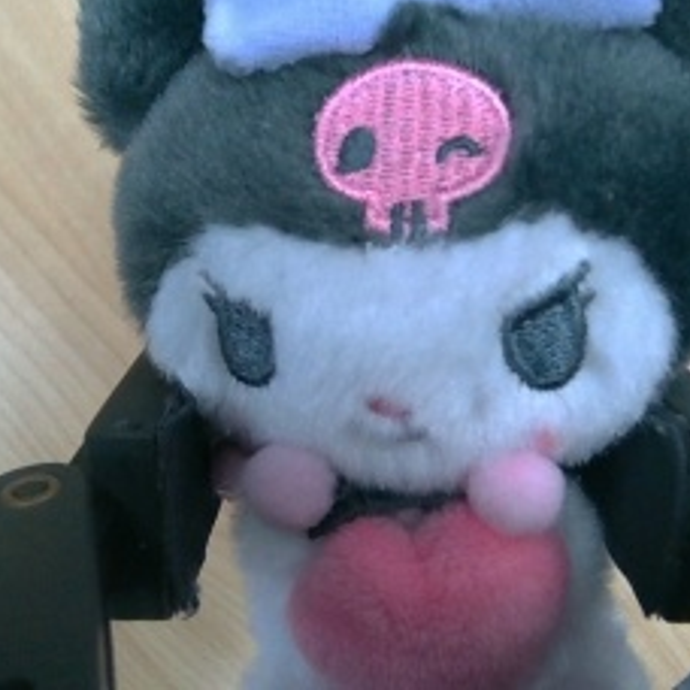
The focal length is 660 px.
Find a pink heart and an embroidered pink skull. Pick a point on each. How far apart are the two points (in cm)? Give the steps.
Pink heart: at (428, 603), depth ~ 7.0 cm
Embroidered pink skull: at (413, 128), depth ~ 6.2 cm
Offset in the image plane ~ 4.8 cm
Depth offset = 7.0 - 6.2 = 0.8 cm
Straight-line distance = sqrt(offset in the image plane**2 + depth offset**2) = sqrt(4.8**2 + 0.8**2) = 4.9 cm
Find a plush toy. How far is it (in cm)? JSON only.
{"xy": [437, 180], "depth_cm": 6.3}
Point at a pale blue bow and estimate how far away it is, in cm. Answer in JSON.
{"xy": [289, 10], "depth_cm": 6.1}
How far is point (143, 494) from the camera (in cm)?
7.3
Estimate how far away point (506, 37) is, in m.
0.060
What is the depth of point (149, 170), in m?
0.070
